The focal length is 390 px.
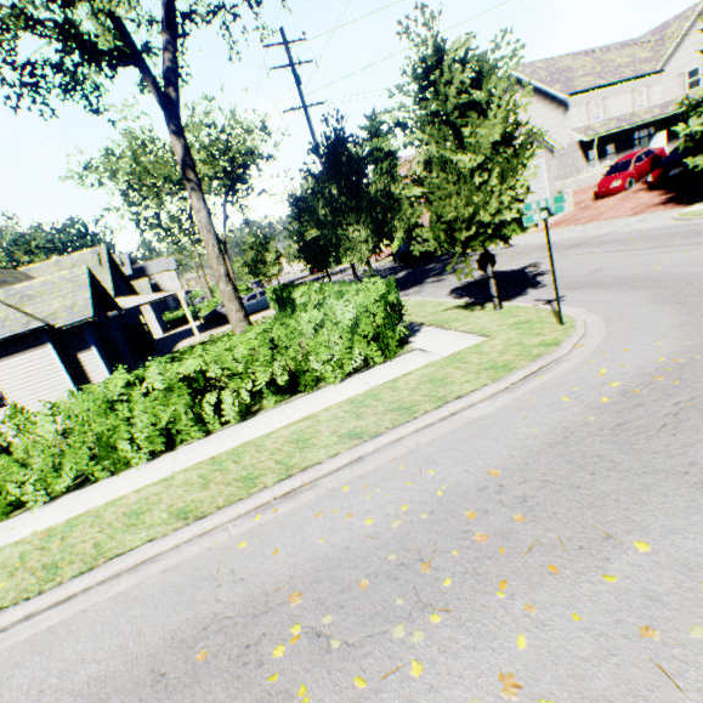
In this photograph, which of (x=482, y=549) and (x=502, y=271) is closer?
(x=482, y=549)

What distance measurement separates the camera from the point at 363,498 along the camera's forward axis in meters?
4.70

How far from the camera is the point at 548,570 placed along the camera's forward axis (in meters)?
3.10

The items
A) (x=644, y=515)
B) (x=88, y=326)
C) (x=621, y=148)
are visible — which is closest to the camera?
(x=644, y=515)

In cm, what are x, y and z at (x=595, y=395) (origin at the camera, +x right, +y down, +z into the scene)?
(334, 60, 531)

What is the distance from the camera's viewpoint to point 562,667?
2444 mm

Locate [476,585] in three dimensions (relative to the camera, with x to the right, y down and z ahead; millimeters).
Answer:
(1029, 1932, 3155)

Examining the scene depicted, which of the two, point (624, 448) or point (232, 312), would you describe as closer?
point (624, 448)

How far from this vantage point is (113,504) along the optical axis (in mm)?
6340

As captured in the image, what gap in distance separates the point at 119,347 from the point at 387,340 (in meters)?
15.3

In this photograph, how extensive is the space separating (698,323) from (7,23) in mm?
16147

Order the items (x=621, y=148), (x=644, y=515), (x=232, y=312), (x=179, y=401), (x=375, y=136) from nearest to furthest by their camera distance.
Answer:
(x=644, y=515)
(x=179, y=401)
(x=232, y=312)
(x=621, y=148)
(x=375, y=136)

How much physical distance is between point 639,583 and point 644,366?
3.82 metres

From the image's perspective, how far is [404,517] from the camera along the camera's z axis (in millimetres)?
4166

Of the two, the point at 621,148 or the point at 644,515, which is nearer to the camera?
the point at 644,515

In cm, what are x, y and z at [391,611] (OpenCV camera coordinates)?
(33, 215, 317)

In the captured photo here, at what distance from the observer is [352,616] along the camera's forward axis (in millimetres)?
3230

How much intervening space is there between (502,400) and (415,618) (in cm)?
372

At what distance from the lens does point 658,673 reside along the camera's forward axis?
227cm

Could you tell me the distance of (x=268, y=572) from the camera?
13.1 feet

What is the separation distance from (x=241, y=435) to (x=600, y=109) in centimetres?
3961

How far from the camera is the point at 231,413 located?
7.90 meters

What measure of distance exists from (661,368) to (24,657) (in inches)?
328
